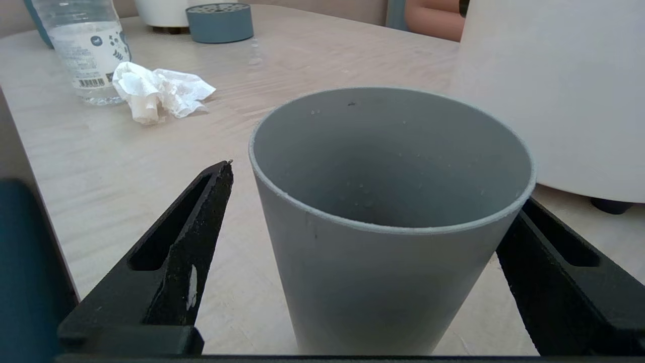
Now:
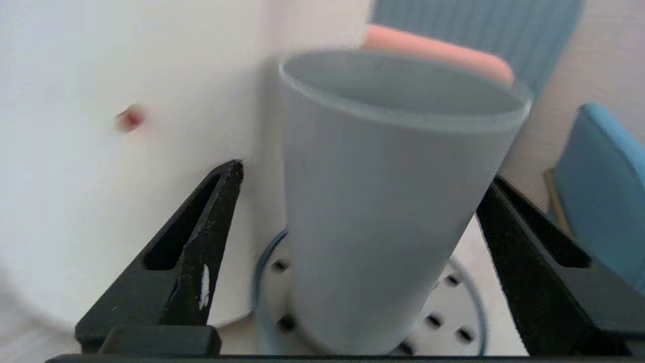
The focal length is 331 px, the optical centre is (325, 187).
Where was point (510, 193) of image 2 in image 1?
on the gripper
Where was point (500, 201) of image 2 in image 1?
on the gripper
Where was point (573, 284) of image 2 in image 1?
on the gripper
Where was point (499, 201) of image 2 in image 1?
on the gripper
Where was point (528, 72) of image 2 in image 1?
out of view
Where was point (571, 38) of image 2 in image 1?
out of view
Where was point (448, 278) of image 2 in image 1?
out of view
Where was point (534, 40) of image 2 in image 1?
out of view
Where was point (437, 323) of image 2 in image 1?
out of view
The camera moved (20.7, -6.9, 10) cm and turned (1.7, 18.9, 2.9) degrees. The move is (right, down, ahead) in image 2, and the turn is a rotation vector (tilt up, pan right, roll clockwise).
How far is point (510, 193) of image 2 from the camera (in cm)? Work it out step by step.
Match in image 1: it moves with the camera, so can't triangulate
Estimated depth ≈ 10.6 cm
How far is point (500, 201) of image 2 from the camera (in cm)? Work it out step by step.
Match in image 1: it moves with the camera, so can't triangulate
Estimated depth ≈ 10.2 cm
